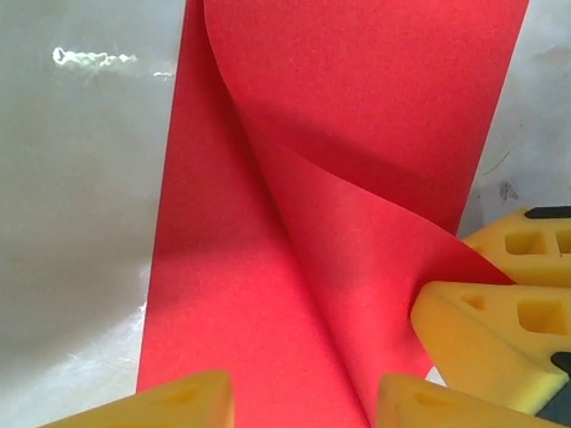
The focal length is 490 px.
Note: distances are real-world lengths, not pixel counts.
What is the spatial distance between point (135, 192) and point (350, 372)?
0.272 feet

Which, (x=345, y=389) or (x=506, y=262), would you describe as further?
(x=345, y=389)

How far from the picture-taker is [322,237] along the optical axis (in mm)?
112

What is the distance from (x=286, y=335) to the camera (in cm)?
13.4

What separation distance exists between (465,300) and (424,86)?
2.30 inches

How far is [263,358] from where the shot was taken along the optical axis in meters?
0.132

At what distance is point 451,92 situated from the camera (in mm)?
139

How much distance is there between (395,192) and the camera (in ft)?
0.457

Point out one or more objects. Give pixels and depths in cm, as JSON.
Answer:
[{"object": "sheet", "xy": [335, 100], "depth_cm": 11.9}]

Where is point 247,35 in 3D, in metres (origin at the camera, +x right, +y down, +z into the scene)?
(-0.008, -0.037, 0.103)

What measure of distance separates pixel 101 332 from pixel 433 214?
0.099 meters

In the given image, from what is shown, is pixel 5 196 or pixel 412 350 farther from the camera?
pixel 412 350

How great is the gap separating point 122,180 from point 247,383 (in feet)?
0.216

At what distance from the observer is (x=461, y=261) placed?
0.121 metres

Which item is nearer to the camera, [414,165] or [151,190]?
[151,190]

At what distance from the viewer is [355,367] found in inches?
5.44

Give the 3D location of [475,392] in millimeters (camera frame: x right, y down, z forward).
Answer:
(42, 40, 107)

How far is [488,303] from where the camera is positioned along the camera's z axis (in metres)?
0.109
